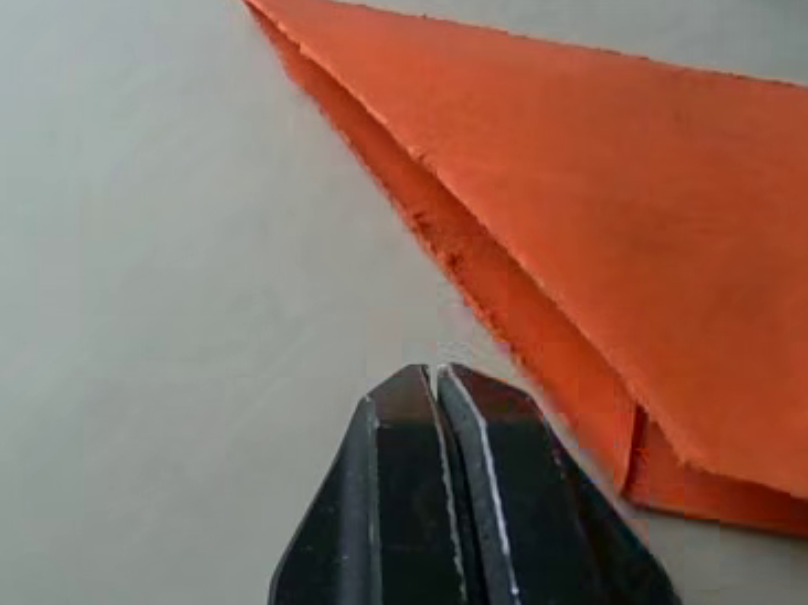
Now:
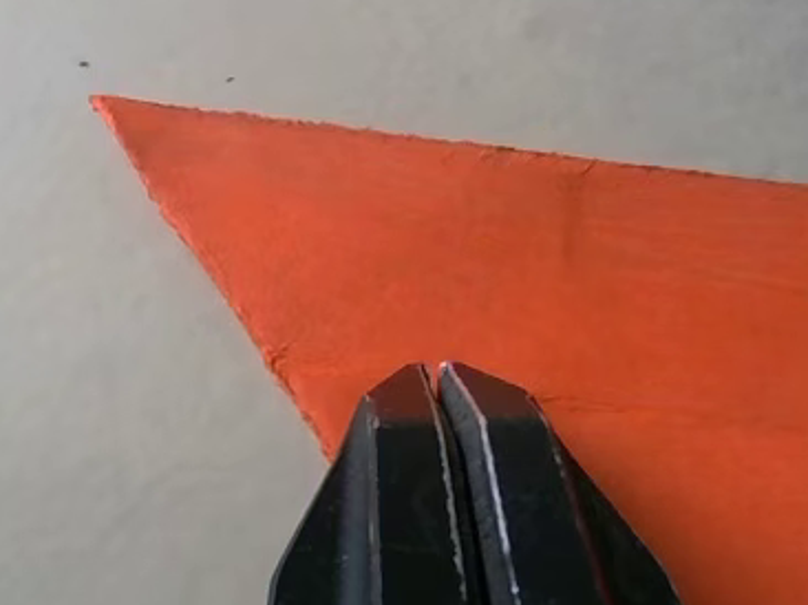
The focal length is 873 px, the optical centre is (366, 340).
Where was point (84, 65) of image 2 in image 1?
out of view
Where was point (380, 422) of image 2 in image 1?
on the gripper
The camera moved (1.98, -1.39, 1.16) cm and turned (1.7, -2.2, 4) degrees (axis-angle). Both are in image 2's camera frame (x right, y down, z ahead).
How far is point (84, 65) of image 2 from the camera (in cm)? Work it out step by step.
Same point in image 1: out of view, so can't triangulate
Estimated depth: about 13.7 cm
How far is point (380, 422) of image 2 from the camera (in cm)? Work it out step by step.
Same point in image 1: it moves with the camera, so can't triangulate
Estimated depth: about 7.4 cm
